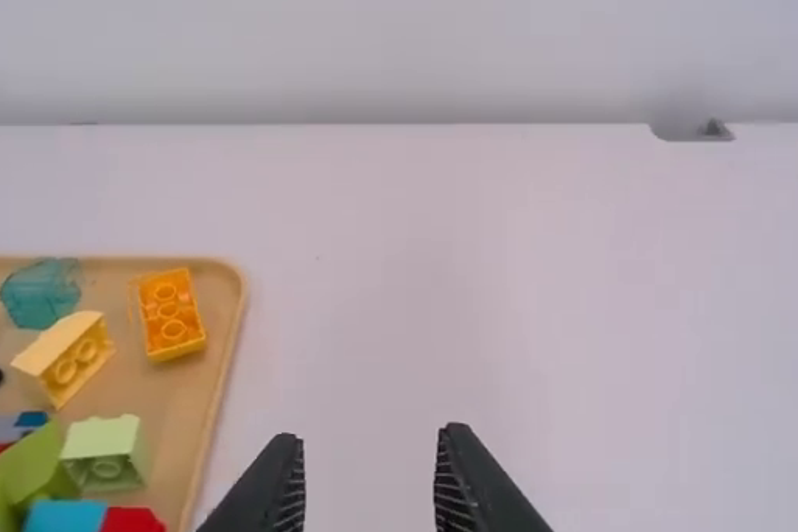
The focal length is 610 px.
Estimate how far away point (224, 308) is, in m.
0.381
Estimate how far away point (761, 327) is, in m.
0.361
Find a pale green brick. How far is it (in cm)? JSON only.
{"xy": [105, 450], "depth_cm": 27.1}
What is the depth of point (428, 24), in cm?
52.3
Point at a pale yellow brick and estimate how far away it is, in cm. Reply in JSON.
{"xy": [66, 357], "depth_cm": 32.4}
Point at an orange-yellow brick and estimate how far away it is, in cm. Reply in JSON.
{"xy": [171, 313], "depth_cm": 35.0}
